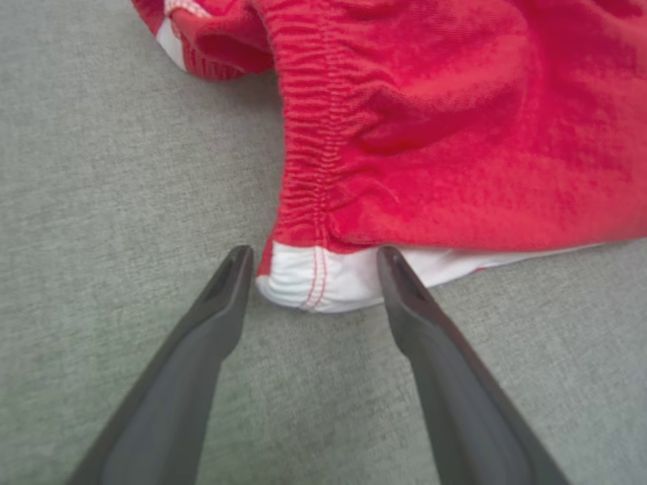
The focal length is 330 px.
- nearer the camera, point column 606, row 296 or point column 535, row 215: point column 535, row 215
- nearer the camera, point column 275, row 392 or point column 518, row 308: point column 275, row 392
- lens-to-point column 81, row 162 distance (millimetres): 114
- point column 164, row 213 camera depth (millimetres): 113
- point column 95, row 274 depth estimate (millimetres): 103
